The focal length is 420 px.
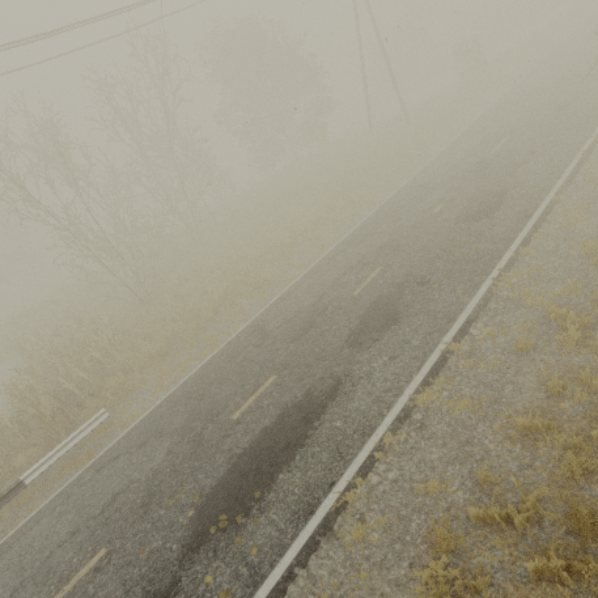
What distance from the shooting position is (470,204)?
14.3m

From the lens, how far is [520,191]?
1360cm

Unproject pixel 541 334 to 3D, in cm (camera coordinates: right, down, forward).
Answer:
(484, 73, 816)

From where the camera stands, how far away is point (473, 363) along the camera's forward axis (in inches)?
324

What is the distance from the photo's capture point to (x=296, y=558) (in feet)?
20.2

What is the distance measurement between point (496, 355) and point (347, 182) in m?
18.7

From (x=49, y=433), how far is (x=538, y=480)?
13351 mm

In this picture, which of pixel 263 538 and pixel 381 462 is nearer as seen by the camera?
pixel 263 538

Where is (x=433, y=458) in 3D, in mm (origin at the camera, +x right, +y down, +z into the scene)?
(2286, 2713, 6781)

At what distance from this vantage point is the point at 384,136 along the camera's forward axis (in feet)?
102

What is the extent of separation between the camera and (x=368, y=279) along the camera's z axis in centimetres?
1285

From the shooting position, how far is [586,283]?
29.1 feet

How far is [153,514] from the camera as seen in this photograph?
321 inches

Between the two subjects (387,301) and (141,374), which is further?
(141,374)

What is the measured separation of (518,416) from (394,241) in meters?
8.62

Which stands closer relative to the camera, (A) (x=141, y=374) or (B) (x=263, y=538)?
(B) (x=263, y=538)

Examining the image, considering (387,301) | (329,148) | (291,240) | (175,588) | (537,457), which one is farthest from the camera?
(329,148)

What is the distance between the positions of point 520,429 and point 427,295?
15.9 ft

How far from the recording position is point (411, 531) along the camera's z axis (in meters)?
5.87

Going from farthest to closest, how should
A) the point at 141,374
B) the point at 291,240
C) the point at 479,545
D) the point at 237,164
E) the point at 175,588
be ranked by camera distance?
the point at 237,164 > the point at 291,240 > the point at 141,374 > the point at 175,588 > the point at 479,545

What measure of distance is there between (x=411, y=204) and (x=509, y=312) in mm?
8584
